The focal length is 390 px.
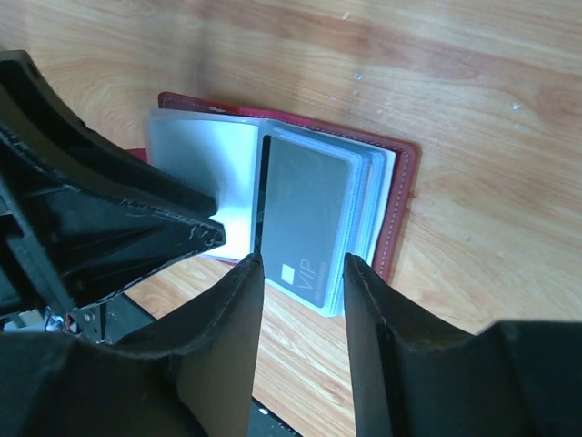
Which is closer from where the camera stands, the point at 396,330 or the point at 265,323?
the point at 396,330

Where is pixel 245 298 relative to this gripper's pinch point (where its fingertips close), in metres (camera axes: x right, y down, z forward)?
(-0.011, 0.004, -0.045)

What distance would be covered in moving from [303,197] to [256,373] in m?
0.163

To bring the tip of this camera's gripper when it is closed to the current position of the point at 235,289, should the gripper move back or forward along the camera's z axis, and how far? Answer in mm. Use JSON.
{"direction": "back", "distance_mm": 44}

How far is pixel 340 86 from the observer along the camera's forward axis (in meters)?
0.187

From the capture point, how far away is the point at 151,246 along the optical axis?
0.198 metres

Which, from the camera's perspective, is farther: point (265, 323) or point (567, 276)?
point (265, 323)

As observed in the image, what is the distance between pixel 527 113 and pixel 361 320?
0.364 feet

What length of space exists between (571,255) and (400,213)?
0.071 meters

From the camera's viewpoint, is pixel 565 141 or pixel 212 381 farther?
pixel 565 141

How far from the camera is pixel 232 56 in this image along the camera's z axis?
22.0cm

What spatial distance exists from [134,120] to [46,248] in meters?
0.152

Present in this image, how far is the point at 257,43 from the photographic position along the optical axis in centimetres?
20.7

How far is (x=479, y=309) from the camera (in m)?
0.180

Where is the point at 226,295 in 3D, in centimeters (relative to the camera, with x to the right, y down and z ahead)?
(-1.6, 2.0, 10.0)

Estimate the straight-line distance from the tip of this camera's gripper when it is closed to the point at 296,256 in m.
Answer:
0.068

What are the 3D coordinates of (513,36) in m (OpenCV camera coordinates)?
(0.083, -0.067, 0.141)

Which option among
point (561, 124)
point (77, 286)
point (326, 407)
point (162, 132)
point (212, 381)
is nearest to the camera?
point (212, 381)

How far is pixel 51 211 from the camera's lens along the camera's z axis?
0.546ft

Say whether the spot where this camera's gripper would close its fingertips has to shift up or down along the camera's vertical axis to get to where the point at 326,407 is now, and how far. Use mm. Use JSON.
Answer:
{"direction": "down", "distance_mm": 110}

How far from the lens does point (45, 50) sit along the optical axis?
332 mm

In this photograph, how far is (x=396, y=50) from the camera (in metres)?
0.167

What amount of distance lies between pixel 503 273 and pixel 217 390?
144mm

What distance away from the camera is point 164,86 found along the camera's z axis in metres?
0.260

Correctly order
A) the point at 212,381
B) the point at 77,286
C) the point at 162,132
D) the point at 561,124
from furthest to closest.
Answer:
the point at 162,132, the point at 77,286, the point at 561,124, the point at 212,381

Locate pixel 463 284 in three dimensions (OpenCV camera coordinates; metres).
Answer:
(0.081, 0.031, 0.181)

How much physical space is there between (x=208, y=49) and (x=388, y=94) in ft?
0.377
